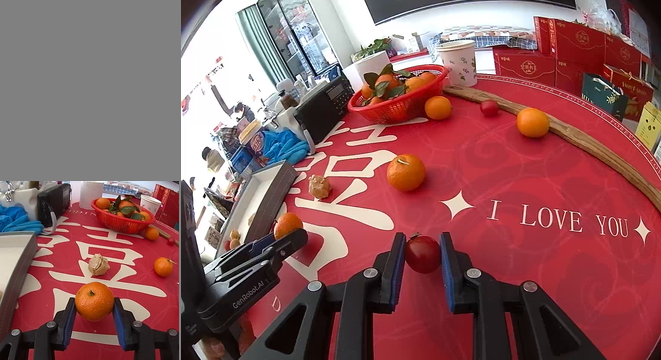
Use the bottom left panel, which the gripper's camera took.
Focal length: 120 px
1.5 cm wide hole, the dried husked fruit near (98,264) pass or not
No

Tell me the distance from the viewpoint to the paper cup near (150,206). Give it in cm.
Around 30 cm.

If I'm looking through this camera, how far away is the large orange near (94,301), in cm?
Roughly 10 cm.

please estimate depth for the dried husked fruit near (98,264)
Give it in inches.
About 6 in from the camera.

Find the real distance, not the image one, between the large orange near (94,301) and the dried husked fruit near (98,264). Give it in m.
approx 0.07 m

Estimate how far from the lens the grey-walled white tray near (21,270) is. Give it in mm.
It's about 143 mm away.

